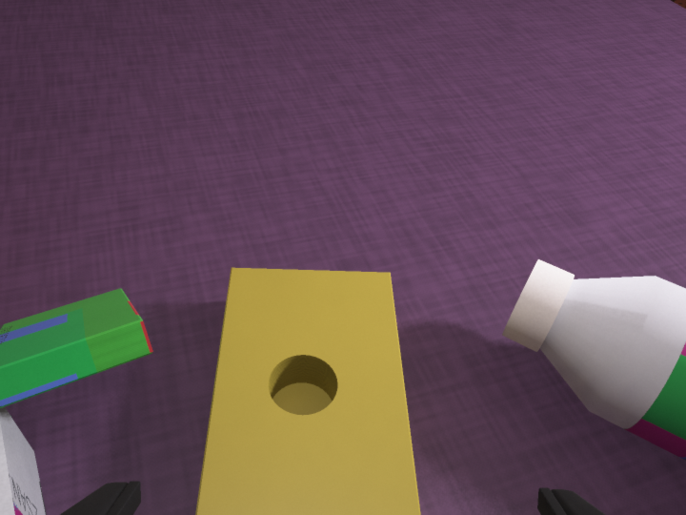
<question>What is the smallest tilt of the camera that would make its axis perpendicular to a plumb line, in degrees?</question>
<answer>45</answer>
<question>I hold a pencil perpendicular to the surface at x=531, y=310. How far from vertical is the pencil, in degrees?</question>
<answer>55</answer>
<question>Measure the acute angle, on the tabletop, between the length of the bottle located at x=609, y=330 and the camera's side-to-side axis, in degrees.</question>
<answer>31</answer>
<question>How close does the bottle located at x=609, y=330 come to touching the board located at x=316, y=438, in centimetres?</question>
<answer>3.7</answer>
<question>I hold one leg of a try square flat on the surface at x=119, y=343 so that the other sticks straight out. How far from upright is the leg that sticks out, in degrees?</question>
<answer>51</answer>
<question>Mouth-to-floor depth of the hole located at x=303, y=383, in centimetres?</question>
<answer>1.7</answer>
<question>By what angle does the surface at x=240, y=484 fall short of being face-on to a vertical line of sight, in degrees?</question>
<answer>0</answer>
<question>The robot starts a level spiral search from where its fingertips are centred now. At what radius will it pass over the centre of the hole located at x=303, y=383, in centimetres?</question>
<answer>5.1</answer>
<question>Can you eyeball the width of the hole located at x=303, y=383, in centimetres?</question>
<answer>2.2</answer>
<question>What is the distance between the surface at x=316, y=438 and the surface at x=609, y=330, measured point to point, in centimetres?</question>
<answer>9.5</answer>
